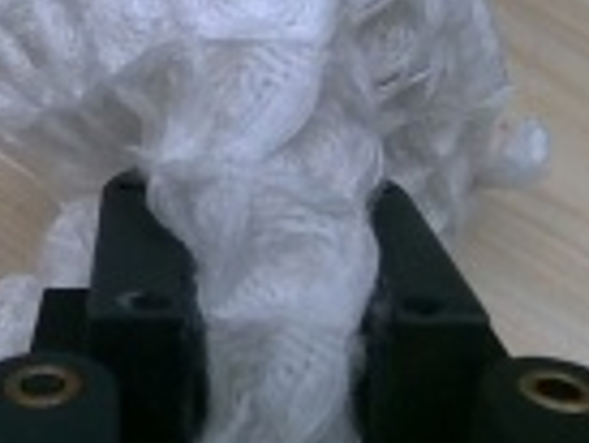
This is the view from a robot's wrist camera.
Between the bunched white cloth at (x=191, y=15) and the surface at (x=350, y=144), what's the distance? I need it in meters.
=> Roughly 0.019 meters in a straight line.
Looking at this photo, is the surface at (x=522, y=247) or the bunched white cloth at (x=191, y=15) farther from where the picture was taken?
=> The surface at (x=522, y=247), it's more distant.
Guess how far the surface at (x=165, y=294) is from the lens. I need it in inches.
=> The surface at (x=165, y=294) sits about 3.1 inches away.
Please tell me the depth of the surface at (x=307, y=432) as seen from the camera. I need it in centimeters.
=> I'd say 7.8 centimeters.
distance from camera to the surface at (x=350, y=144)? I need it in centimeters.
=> That's 8.8 centimeters.
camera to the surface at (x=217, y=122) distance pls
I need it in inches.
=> Roughly 3.3 inches from the viewpoint.
